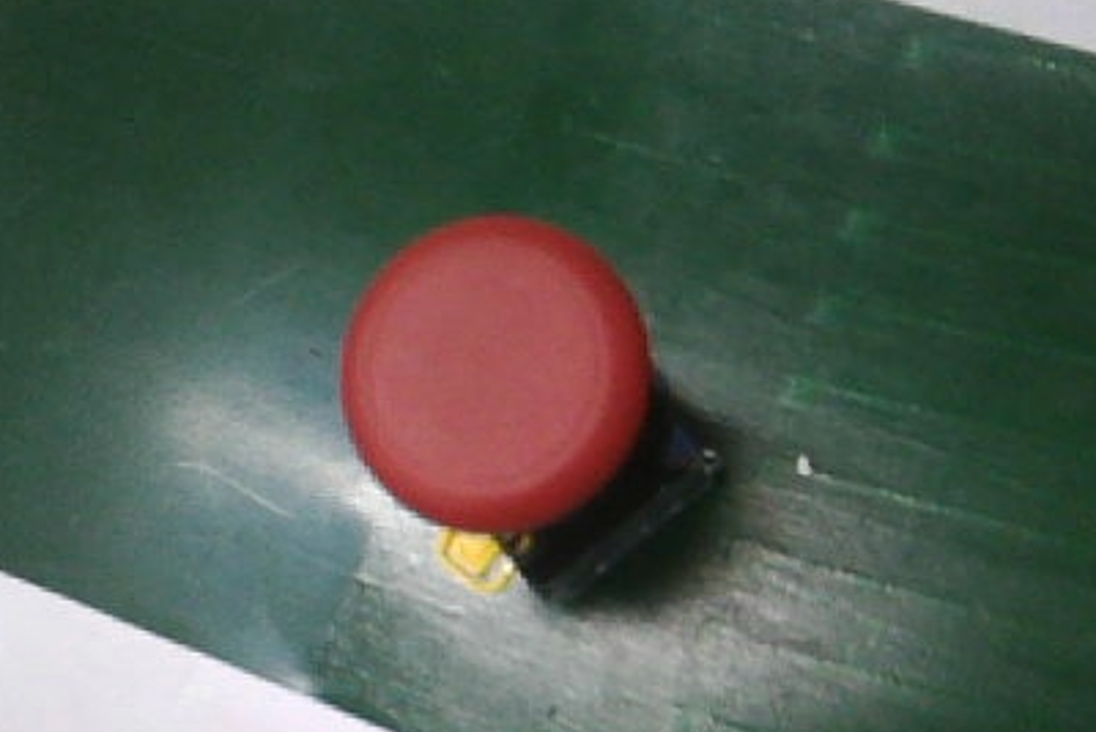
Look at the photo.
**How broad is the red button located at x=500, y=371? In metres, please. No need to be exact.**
0.04 metres

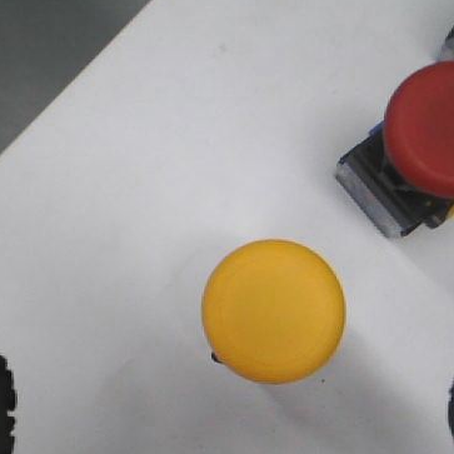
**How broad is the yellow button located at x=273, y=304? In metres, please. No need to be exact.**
0.04 metres

